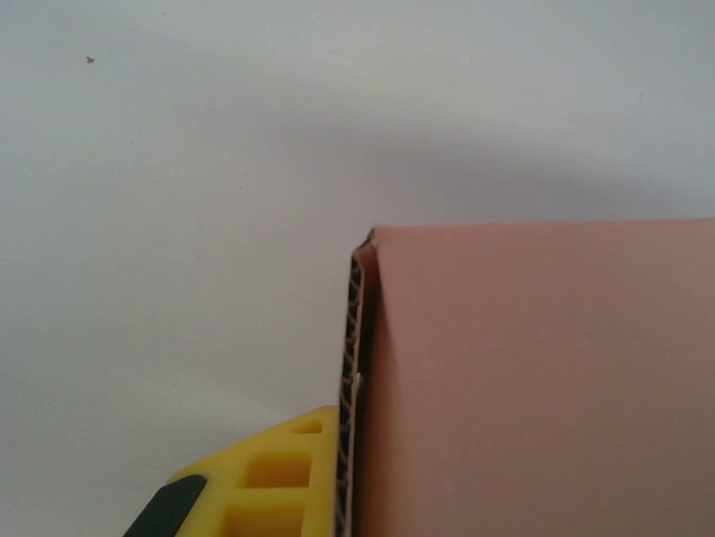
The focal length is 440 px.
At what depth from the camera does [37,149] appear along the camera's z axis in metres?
0.217

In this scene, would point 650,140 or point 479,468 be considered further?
point 650,140

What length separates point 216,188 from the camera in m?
0.227

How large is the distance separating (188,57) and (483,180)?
184 mm

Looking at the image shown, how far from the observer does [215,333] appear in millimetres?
204

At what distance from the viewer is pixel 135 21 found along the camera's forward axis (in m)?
0.250

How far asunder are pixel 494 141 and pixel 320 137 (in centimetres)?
10.7

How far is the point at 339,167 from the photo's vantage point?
0.798ft

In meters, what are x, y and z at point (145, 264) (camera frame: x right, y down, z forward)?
(-0.099, -0.002, 0.208)

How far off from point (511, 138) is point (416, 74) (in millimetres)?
72

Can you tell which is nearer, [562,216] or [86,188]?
[86,188]

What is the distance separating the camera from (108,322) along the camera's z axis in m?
0.197

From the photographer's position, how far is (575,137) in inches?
11.05

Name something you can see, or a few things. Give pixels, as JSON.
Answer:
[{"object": "raised card wall", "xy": [360, 380]}, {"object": "pink panel", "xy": [536, 380]}]

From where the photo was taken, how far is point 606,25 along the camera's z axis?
320mm

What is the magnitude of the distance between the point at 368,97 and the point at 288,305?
13.6 centimetres

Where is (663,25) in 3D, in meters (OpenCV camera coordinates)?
(0.236, -0.185, 0.330)
